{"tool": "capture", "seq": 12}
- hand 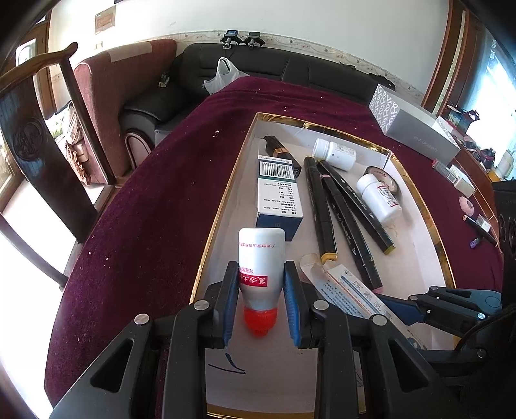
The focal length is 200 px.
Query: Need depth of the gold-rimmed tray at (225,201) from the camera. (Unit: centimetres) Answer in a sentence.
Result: The photo places the gold-rimmed tray at (225,201) at a depth of 13.6 centimetres.
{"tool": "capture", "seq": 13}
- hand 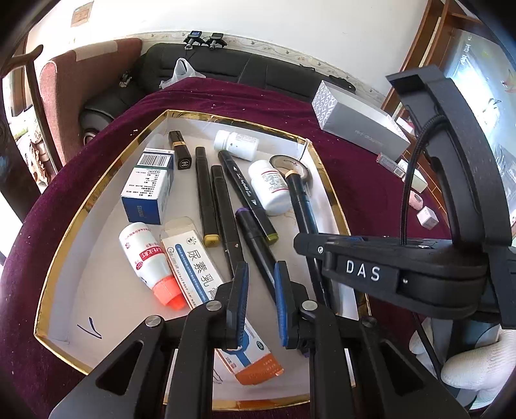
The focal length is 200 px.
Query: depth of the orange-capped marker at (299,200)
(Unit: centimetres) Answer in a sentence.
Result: The orange-capped marker at (299,200) has a depth from the camera of 17.1 centimetres.
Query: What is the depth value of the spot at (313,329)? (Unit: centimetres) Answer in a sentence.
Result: The distance between the lens and the spot at (313,329) is 6.5 centimetres.
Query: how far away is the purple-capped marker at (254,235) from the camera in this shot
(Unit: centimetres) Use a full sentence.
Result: The distance between the camera and the purple-capped marker at (254,235) comes out to 17.4 centimetres.
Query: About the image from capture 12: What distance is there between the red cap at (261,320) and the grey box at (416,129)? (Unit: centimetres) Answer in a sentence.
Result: The grey box at (416,129) lies at a distance from the red cap at (261,320) of about 56.8 centimetres.
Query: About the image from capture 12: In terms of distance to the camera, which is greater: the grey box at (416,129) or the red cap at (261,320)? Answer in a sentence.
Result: Looking at the grey box at (416,129) and the red cap at (261,320), the one further back is the grey box.
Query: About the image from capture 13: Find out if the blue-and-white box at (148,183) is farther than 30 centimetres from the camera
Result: no
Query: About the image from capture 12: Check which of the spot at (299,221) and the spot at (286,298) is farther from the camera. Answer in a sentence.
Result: Between the spot at (286,298) and the spot at (299,221), the one that lies farther from the camera is the spot at (299,221).
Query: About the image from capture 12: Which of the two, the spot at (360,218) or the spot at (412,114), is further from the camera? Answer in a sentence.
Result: In terms of distance to the camera, between the spot at (360,218) and the spot at (412,114) the larger belongs to the spot at (412,114).
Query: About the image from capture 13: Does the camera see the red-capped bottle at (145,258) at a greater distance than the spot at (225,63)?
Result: no
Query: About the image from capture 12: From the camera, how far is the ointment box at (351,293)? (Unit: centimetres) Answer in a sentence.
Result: The scene depth at the ointment box at (351,293) is 11.4 centimetres.
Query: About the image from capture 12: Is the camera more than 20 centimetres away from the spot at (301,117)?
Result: yes
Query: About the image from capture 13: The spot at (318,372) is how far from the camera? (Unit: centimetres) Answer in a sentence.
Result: The distance between the lens and the spot at (318,372) is 4.4 centimetres.
